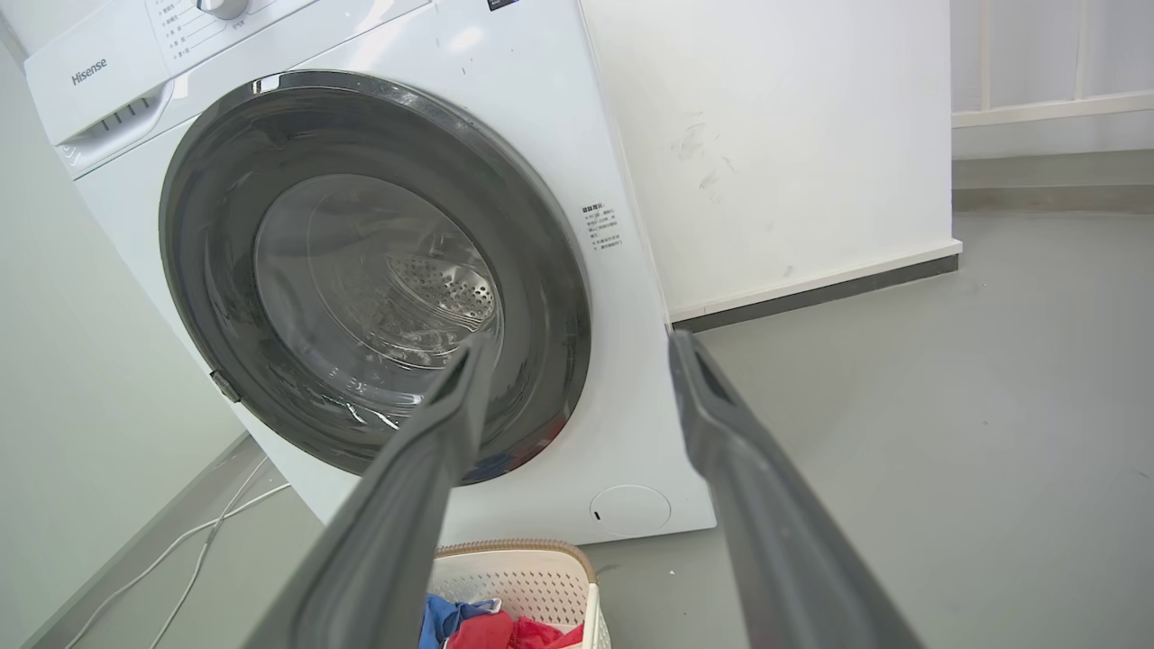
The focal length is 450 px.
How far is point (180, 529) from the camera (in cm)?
114.4
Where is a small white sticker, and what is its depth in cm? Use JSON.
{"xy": [602, 226], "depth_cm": 44.5}
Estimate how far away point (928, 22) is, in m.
0.80
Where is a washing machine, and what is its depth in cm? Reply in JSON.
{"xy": [343, 159], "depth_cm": 42.0}
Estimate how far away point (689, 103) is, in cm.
92.5
